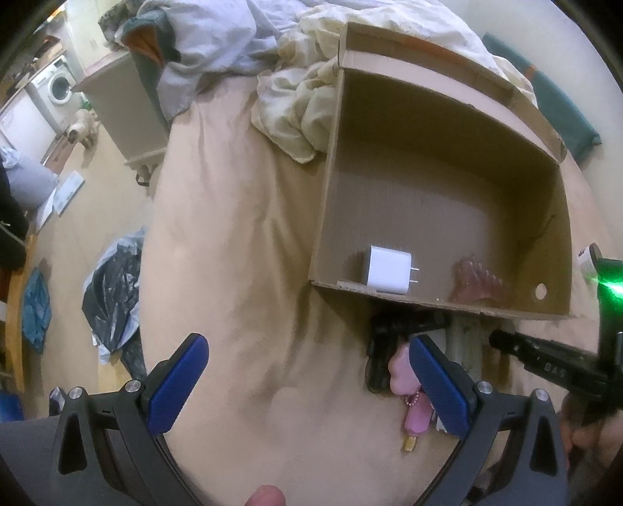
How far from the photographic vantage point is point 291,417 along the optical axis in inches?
7.03

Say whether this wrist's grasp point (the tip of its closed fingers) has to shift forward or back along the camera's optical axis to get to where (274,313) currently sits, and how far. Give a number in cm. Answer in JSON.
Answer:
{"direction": "forward", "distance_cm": 8.0}

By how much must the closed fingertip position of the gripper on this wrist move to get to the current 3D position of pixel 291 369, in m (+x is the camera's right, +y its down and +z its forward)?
(-0.015, 0.057, 0.064)

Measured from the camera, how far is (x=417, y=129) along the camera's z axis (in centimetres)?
20.4

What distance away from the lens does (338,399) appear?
0.186 metres

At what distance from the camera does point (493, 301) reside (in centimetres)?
22.4

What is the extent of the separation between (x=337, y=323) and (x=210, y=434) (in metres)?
0.162

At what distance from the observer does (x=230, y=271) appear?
0.733 feet

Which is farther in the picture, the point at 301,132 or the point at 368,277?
the point at 301,132

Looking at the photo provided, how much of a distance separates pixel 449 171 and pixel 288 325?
0.262 metres

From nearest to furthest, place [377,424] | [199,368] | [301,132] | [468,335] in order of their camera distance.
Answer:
1. [199,368]
2. [377,424]
3. [468,335]
4. [301,132]

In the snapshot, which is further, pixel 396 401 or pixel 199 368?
pixel 396 401

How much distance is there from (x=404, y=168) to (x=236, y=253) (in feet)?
0.690

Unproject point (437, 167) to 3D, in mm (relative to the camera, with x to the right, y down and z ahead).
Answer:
(160, -120, 248)

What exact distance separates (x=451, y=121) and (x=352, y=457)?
33.4cm

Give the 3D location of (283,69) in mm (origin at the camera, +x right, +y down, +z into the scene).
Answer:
(-40, -308, 286)

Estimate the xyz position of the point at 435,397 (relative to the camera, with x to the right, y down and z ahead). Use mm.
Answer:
(50, 52, 74)

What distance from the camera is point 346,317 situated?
0.701 feet

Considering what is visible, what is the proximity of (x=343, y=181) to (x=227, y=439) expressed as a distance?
284 millimetres

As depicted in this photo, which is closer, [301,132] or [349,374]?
[349,374]

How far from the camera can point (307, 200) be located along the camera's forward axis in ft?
0.835

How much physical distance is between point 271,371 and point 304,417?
0.051m

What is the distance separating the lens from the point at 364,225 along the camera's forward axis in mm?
240

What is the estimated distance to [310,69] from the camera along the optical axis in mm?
269

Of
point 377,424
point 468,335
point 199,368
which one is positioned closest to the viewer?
point 199,368

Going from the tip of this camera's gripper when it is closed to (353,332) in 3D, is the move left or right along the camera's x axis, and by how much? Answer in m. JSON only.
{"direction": "right", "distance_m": 0.041}

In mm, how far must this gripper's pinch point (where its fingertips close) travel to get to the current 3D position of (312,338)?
81
